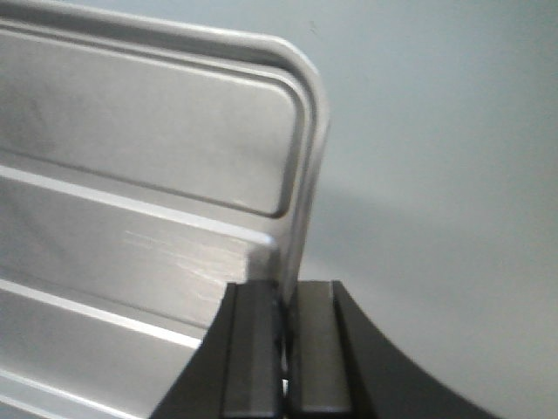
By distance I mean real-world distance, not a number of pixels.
The distance of the spot at [102, 253] from the spot at [42, 323] is about 0.04 metres.
Looking through the camera, the spot at [213, 221] is about 0.12 metres away.
Of the spot at [231, 325] and the spot at [8, 33], the camera is closer to the spot at [231, 325].
The Euclidean distance from the spot at [8, 33] to the spot at [91, 257] measures 0.07 metres.
From the camera's viewpoint, the closer of the spot at [42, 323] and the spot at [221, 196] is the spot at [221, 196].
The spot at [91, 257] lies at roughly 0.14 metres from the camera.
By my estimate, the spot at [102, 253] is 0.13 metres from the camera.
